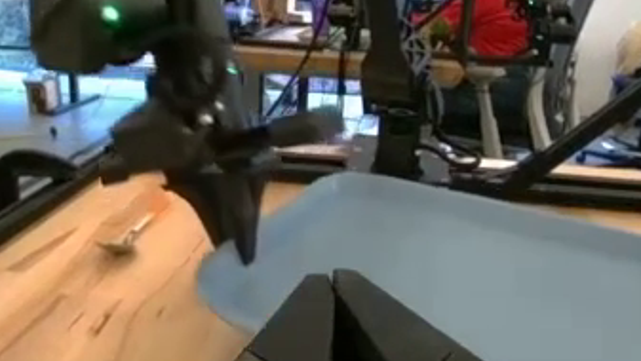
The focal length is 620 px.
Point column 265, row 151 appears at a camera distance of 0.400 m.
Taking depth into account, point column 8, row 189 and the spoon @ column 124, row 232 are 0.190 m apart.
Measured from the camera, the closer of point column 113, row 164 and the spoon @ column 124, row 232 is point column 113, row 164.
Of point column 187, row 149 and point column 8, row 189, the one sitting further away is point column 8, row 189.
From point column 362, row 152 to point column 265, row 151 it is 0.443 m.
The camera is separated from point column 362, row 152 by 0.834 m.
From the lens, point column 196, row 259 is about 0.561 m away.
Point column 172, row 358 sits 0.411 m from the camera.
